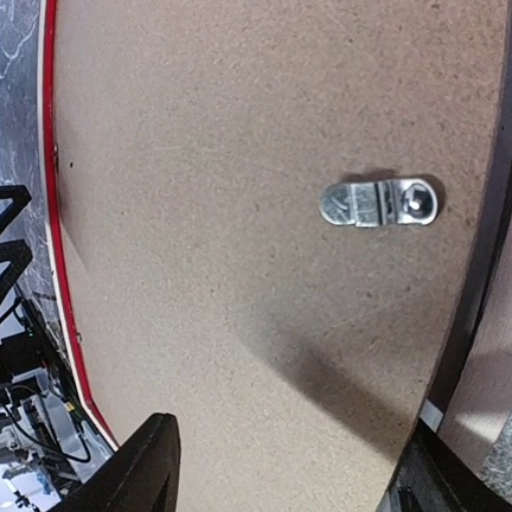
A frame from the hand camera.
Calculate the tool-frame translation, excluding approach, that aligns the gripper with the small metal clip. Give it in centimeters. Count right and up as positive. -> [2.5, 5.5]
distance gripper fingertips→the red strip (centimeters)? -> 27.2
How far in front of the tool tip does the small metal clip sit along the tool axis, ignoring sideways offset (centimeters)? -> 1.8
